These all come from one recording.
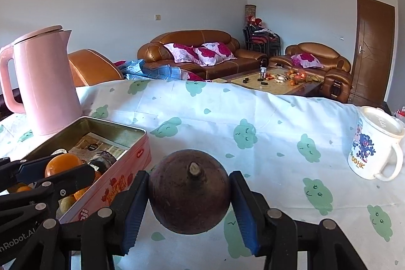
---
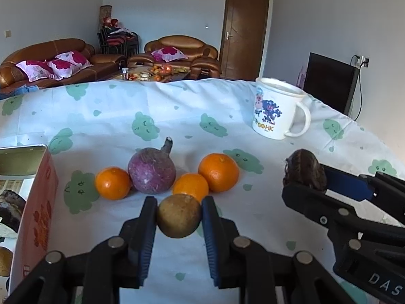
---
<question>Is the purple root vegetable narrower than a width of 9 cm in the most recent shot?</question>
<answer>Yes.</answer>
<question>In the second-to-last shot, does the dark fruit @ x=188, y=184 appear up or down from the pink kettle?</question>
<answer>Down.</answer>
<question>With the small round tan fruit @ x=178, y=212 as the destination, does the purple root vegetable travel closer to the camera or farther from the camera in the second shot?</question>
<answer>Closer.</answer>
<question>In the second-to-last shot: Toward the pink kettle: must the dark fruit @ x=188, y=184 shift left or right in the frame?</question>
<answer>Left.</answer>
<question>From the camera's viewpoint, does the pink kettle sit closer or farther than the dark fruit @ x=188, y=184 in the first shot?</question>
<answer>Farther.</answer>
